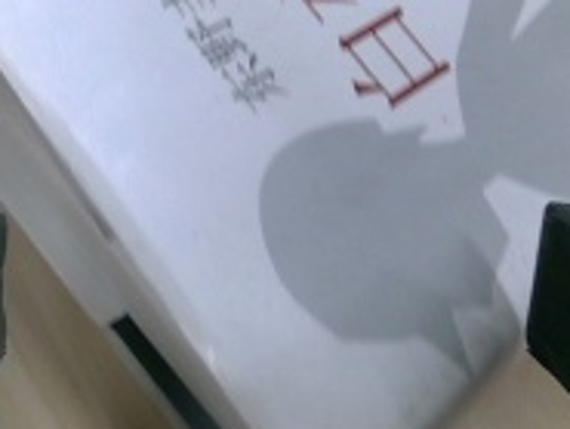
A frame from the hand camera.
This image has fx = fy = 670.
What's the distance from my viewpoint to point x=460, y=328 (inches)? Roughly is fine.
4 in
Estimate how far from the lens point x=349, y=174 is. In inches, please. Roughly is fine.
4 in
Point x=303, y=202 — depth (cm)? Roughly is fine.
11 cm
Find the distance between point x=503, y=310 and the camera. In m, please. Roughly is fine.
0.10 m
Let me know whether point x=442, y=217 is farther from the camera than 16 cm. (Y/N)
N
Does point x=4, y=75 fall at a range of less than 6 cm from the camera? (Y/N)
N
